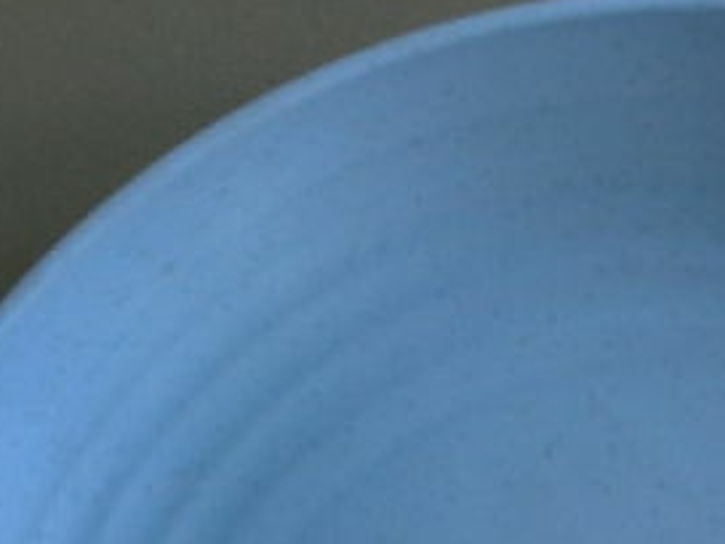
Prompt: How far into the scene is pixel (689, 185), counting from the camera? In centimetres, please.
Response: 16.7 centimetres

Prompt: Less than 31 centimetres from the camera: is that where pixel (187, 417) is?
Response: yes

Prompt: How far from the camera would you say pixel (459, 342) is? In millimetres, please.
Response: 177 millimetres

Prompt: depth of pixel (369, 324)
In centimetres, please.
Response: 17.6 centimetres

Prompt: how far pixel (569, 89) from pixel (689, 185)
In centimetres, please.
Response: 2.3 centimetres

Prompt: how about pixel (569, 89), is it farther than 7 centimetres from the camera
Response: yes

